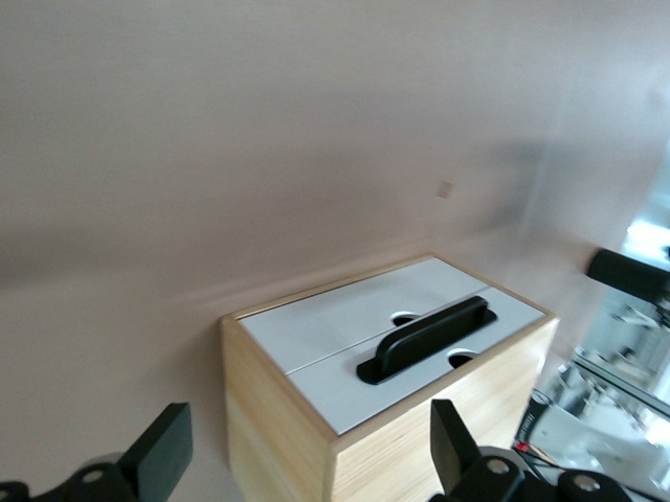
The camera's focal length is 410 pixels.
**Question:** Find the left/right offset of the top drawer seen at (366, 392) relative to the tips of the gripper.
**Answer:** 3.5cm to the right.

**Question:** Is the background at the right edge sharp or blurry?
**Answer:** blurry

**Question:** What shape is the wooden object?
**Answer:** It is a rectangular box.

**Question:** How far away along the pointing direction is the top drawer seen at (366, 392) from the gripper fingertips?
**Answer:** 18.1cm.

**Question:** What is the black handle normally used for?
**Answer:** gripping and pulling

